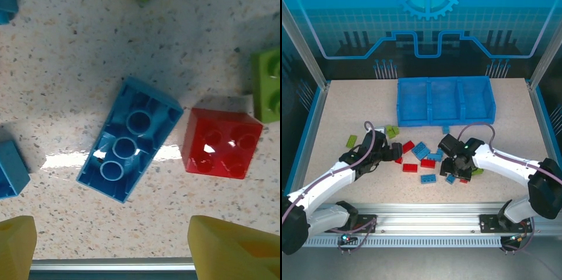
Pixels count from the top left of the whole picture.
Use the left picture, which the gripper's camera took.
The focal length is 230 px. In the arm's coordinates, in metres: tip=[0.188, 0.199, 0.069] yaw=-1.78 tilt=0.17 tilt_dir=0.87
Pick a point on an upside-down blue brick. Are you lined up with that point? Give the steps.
Upside-down blue brick: at (129, 140)
Where the gripper would land: (121, 176)
Error right in the image ≈ 0.004 m
Error up in the image ≈ 0.020 m
Image right, in the arm's axes = (cos(yaw), sin(yaw)) = (cos(-1.78), sin(-1.78)) = (-0.208, -0.978)
Image up, in the arm's axes = (-sin(yaw), cos(yaw)) = (0.978, -0.208)
Move = error right × image right + error up × image up = 0.004 × (-0.208, -0.978) + 0.020 × (0.978, -0.208) = (0.019, -0.008) m
Target = tip + move = (0.188, 0.199) + (0.019, -0.008) = (0.207, 0.191) m
Distance to move = √(0.019² + (-0.008)²) = 0.021 m
Lined up (within 0.02 m)? 0.021 ≥ 0.02, so no
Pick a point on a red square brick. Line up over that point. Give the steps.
Red square brick: at (221, 143)
Where the gripper would land: (121, 176)
Error right in the image ≈ 0.051 m
Error up in the image ≈ 0.022 m
Image right, in the arm's axes = (cos(yaw), sin(yaw)) = (cos(-1.78), sin(-1.78)) = (-0.208, -0.978)
Image up, in the arm's axes = (-sin(yaw), cos(yaw)) = (0.978, -0.208)
Move = error right × image right + error up × image up = 0.051 × (-0.208, -0.978) + 0.022 × (0.978, -0.208) = (0.011, -0.054) m
Target = tip + move = (0.188, 0.199) + (0.011, -0.054) = (0.199, 0.145) m
Distance to move = √(0.011² + (-0.054)²) = 0.055 m
Already lined up (within 0.02 m)? 0.055 ≥ 0.02, so no
